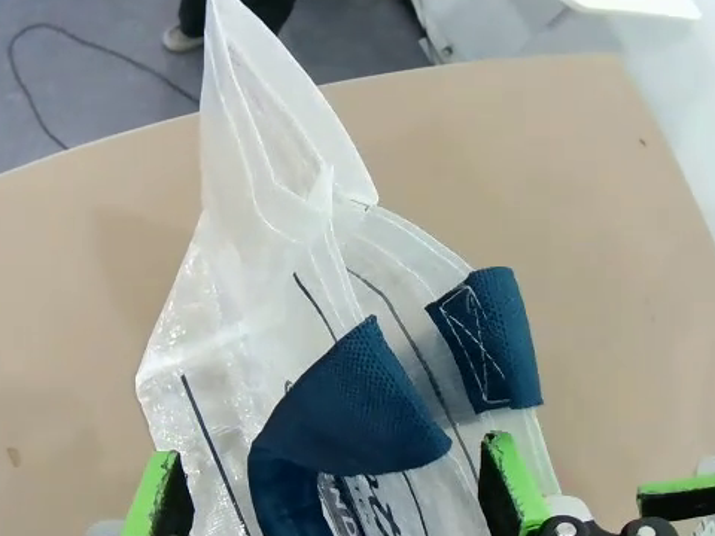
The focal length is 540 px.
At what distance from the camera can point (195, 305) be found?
1.135 feet

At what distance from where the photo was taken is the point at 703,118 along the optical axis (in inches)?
41.66

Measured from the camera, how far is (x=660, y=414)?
0.493 metres

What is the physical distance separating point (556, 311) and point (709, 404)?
272mm

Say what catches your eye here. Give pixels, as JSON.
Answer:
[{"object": "shopping bag", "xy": [261, 213]}]

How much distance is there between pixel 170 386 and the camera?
0.333m

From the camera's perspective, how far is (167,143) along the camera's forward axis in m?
0.384

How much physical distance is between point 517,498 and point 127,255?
31.6cm

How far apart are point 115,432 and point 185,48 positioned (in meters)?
1.394

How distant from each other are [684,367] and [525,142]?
12.29 inches

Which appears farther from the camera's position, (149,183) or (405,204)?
(405,204)

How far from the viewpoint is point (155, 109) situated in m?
1.346

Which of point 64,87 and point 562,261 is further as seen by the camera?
point 64,87

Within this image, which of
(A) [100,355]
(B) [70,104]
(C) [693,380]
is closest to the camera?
(A) [100,355]

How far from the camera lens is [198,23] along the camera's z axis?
4.416 ft

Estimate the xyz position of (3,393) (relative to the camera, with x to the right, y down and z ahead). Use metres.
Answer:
(-0.230, 0.075, 0.290)

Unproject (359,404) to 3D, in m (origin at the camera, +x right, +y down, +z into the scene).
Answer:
(0.001, 0.036, 0.138)

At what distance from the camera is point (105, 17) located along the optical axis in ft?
4.506
